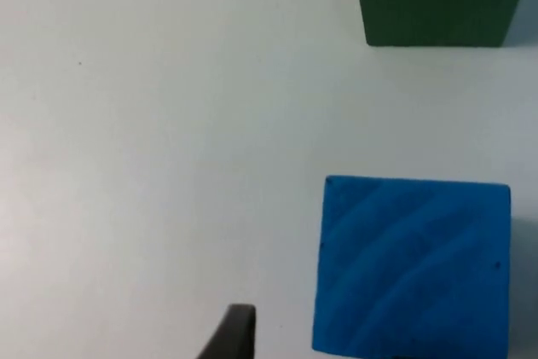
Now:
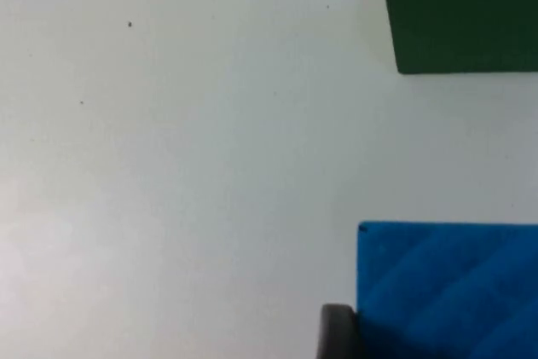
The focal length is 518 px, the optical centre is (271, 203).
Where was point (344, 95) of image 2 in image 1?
[318, 63]
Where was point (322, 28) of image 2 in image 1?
[300, 2]
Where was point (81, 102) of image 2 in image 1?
[77, 63]
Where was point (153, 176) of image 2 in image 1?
[147, 133]
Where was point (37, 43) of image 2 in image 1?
[34, 5]
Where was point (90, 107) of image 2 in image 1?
[86, 67]
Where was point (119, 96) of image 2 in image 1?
[113, 58]
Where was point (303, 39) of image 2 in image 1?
[282, 11]
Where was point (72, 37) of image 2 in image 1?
[67, 0]
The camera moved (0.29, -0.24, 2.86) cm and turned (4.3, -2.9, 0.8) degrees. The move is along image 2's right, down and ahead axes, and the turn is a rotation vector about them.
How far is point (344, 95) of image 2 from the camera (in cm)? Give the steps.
Match in image 1: (318, 63)
Lens distortion: small
Corrected for the turn = (318, 63) rotated by (-4.3, 2.9, -0.8) degrees = (342, 102)
Parallax in y = 102 − 95 = 7 px, too small to triangulate
Depth ≈ 19.1 cm
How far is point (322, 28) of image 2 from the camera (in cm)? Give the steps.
Match in image 1: (300, 2)
Lens distortion: small
Corrected for the turn = (300, 2) rotated by (-4.3, 2.9, -0.8) degrees = (323, 44)
Parallax in y = 44 − 28 = 16 px
Pixels from centre = 44 − 203 = -159 px
Depth = (focal length × move down − pixels from centre × move ahead) ÷ parallax = (518 × (-0.24) − (-159) × 2.86) ÷ 16 = (-124.32 − (-454.74)) ÷ 16 = 330.42 ÷ 16 = 20.7 cm
